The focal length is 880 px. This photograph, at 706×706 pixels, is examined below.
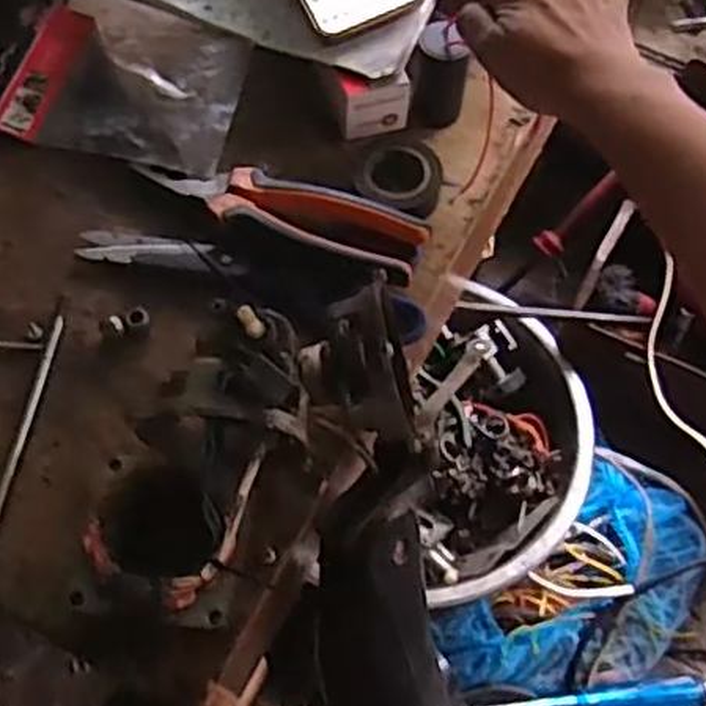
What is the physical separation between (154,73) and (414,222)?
199 millimetres

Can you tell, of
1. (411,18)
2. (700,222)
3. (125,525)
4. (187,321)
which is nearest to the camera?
(700,222)

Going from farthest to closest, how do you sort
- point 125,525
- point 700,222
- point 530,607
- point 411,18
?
point 530,607 > point 411,18 > point 125,525 > point 700,222

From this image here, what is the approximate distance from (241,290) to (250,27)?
0.182m

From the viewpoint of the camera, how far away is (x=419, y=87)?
565mm

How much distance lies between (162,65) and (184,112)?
3.9 centimetres

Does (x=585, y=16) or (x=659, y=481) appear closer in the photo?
(x=585, y=16)

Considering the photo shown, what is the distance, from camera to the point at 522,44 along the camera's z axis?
44.8cm

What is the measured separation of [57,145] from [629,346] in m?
0.488

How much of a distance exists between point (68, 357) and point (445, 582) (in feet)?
1.146

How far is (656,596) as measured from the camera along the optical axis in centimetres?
72.7

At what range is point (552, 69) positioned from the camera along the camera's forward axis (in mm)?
439

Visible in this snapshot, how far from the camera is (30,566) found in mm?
456

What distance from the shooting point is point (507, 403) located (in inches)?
31.39

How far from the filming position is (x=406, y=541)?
0.492m

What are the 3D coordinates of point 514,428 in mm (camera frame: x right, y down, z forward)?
(137, 63, 754)

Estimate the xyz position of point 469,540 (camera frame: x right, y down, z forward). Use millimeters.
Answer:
(96, 152, 744)

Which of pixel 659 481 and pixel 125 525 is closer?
pixel 125 525

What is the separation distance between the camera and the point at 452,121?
589 millimetres

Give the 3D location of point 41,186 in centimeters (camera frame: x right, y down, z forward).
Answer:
(-19.9, -10.7, 55.8)

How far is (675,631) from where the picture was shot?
732mm

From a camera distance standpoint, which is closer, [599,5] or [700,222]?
[700,222]

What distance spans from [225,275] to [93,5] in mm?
267
